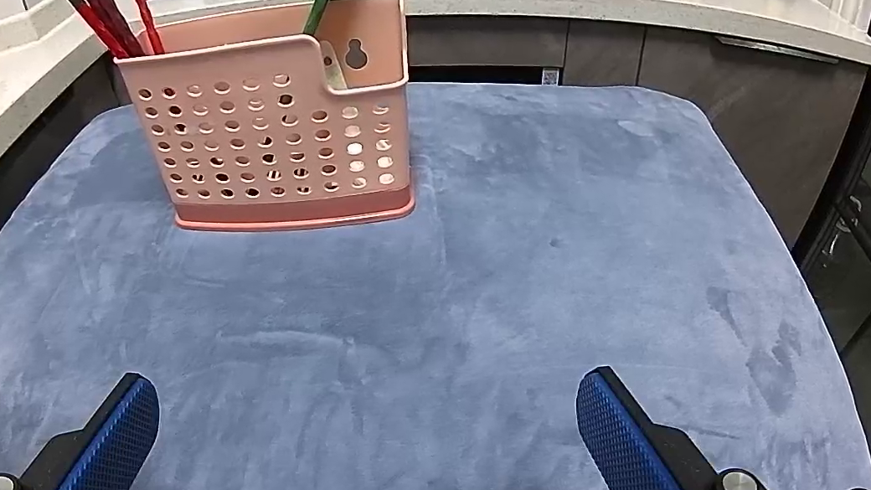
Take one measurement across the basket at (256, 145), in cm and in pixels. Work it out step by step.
Actual span ≈ 15.9 cm
Edge pixels: (256, 9), (283, 229)
Span in the image = √((283 - 256)² + (229 - 9)²) = 222 px
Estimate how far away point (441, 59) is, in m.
0.690
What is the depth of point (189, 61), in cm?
28.4
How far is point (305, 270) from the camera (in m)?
0.346
